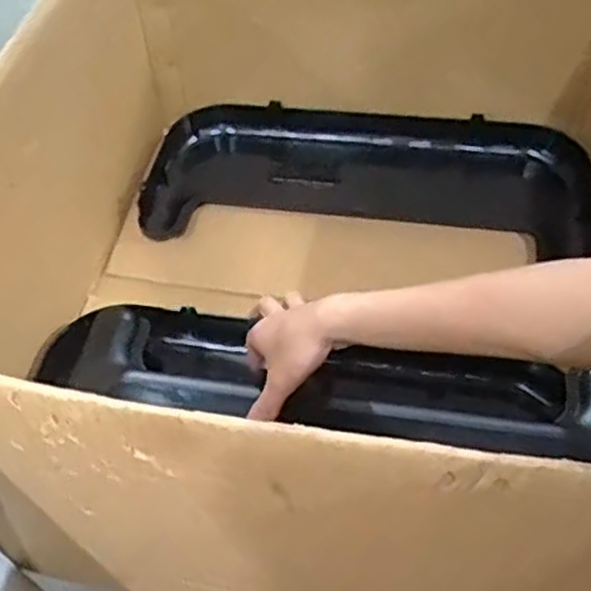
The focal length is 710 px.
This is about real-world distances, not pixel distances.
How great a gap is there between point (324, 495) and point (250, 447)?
0.050 meters

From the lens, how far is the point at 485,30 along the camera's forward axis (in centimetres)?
79.8

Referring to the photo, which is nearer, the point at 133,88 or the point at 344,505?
the point at 344,505

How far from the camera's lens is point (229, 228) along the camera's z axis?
814 mm

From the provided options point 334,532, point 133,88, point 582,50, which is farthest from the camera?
point 133,88

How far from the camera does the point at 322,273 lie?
816 millimetres

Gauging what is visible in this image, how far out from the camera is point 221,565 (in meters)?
0.450

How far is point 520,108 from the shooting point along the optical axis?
0.846 metres

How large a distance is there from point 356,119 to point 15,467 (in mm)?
621

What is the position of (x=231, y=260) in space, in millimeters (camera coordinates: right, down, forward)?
(-73, -40, 805)

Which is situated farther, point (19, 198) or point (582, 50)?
point (582, 50)

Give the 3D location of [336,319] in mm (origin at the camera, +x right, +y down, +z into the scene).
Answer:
(29, 17, 514)

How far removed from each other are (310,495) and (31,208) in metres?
0.394

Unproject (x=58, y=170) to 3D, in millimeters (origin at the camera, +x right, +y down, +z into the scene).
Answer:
(-229, -120, 674)

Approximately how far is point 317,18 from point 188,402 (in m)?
0.477

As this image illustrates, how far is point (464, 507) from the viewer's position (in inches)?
13.76

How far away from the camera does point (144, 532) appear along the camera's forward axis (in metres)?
0.443

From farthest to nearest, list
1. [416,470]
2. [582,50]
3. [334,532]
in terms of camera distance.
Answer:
[582,50]
[334,532]
[416,470]

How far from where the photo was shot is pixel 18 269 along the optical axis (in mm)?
625

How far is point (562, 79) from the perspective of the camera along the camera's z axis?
0.805m

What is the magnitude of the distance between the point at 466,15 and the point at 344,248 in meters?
0.288

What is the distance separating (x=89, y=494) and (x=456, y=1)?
2.123 ft
